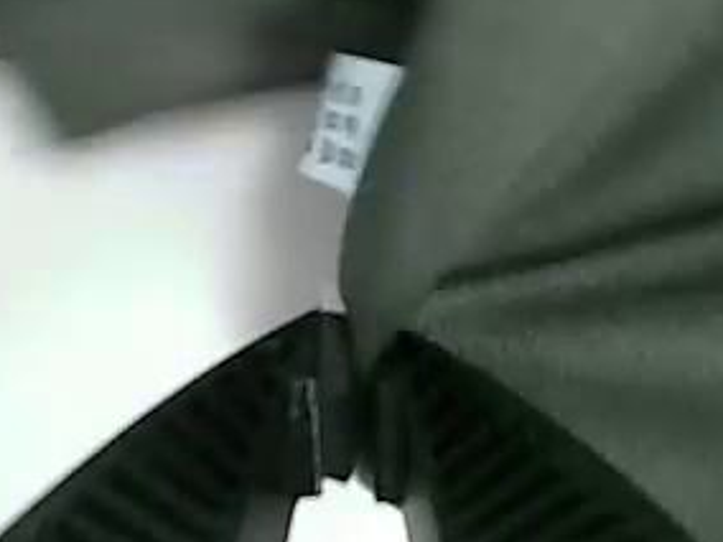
Query: Could you tell me how far apart pixel [716, 75] and pixel [34, 446] really are in millimeters? Number only.
Result: 107
Query: Please report the distance between the lens and pixel [716, 75]. Give it in millimeters. Number only.
Result: 137
Query: What's the camera depth reading for pixel [711, 314] in millimeters? Number only.
Result: 148
Query: Distance of pixel [34, 446] from camera < 81 mm? True or false?
Result: false
Query: Tell me how far into the scene pixel [47, 100] sits, measured from the camera. Give it in millimeters. Number only.
Result: 144
Query: How far into the scene is pixel [698, 395], counting from the camera in millimeters? Number only.
Result: 150
Query: Taking depth into account, what's the distance between pixel [711, 314] and pixel [21, 209] in millimeters? Number only.
Result: 91
